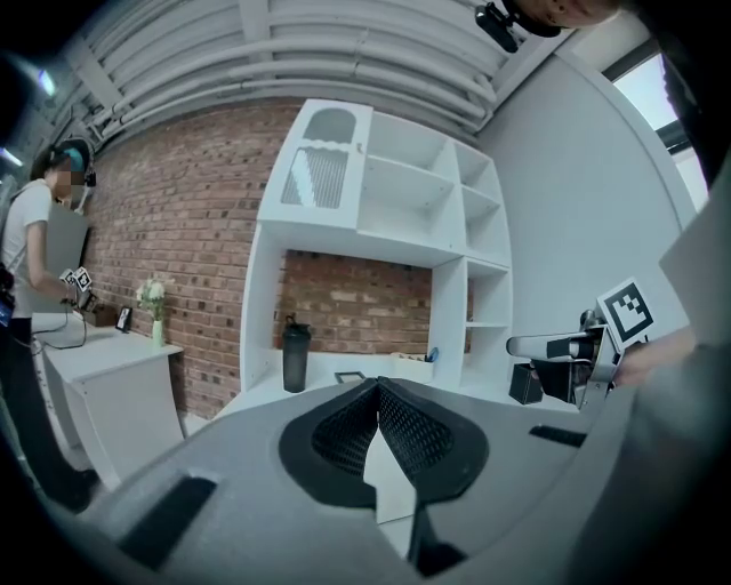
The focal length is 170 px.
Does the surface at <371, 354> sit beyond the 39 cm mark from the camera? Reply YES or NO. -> YES
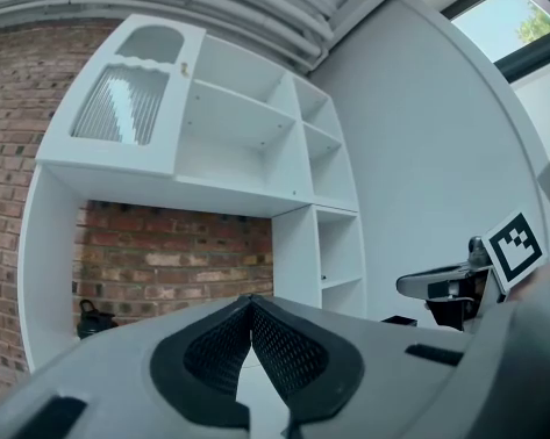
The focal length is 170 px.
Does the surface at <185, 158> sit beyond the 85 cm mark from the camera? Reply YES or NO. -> NO
